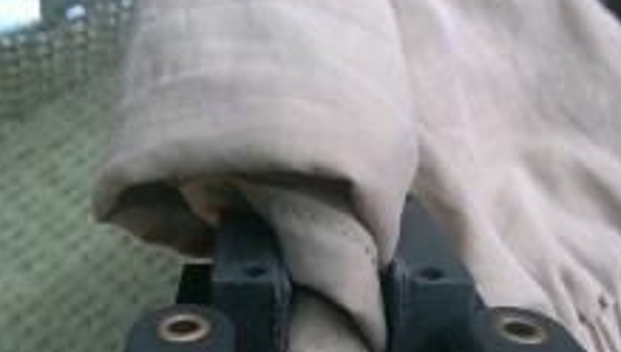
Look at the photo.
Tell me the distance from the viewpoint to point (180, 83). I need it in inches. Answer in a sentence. Its depth is about 4 inches.
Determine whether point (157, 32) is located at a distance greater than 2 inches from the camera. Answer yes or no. Yes.
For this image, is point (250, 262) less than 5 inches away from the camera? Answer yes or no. Yes.
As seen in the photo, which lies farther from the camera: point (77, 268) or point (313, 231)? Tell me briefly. Point (77, 268).
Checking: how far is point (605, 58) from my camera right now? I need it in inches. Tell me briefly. Around 7 inches.
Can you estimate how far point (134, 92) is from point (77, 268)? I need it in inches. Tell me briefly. Estimated: 10 inches.
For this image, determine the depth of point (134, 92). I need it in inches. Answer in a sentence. Point (134, 92) sits about 4 inches away.
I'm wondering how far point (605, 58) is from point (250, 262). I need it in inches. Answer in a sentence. I get 6 inches.
